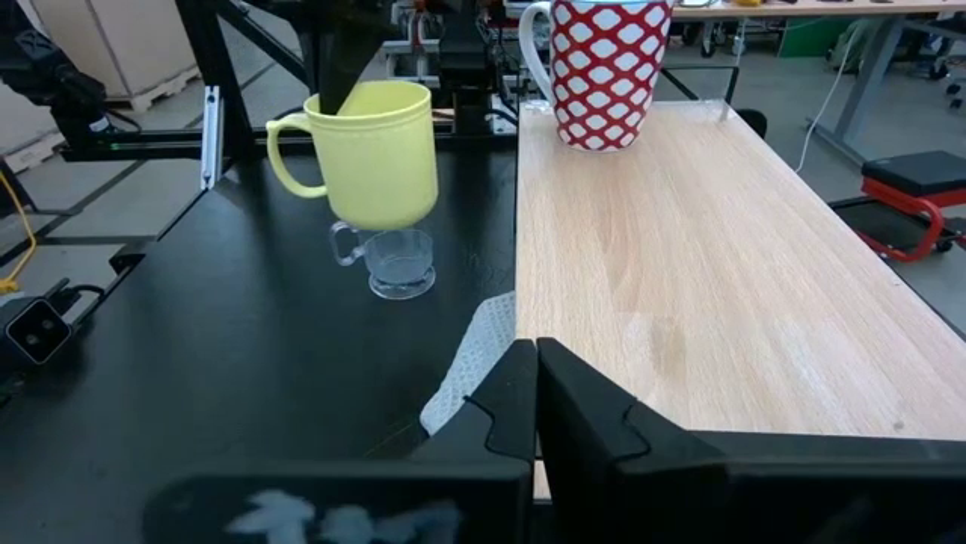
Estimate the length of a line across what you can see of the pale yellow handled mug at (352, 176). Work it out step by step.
True span ≈ 10.0 cm
Edge pixels: (346, 99), (357, 227)
Span in the image = √((357 - 346)² + (227 - 99)²) = 128 px
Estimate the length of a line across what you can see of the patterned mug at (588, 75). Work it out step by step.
True span ≈ 9.5 cm
Edge pixels: (533, 75), (657, 75)
Span in the image = 657 - 533 = 124 px
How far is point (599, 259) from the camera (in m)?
0.270
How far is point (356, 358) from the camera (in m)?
0.411
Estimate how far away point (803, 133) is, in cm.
339.7
